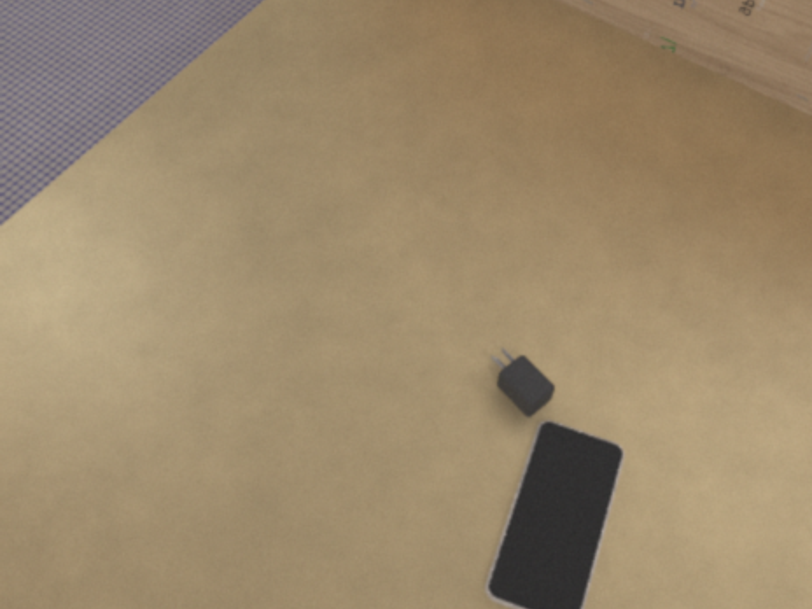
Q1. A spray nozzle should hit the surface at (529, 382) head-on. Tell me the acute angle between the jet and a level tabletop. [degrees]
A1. around 89°

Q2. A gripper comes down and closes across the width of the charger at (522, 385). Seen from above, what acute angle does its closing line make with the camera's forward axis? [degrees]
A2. around 51°

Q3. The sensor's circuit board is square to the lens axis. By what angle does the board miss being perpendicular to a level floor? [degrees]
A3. around 59°

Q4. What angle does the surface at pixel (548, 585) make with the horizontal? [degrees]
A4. around 0°

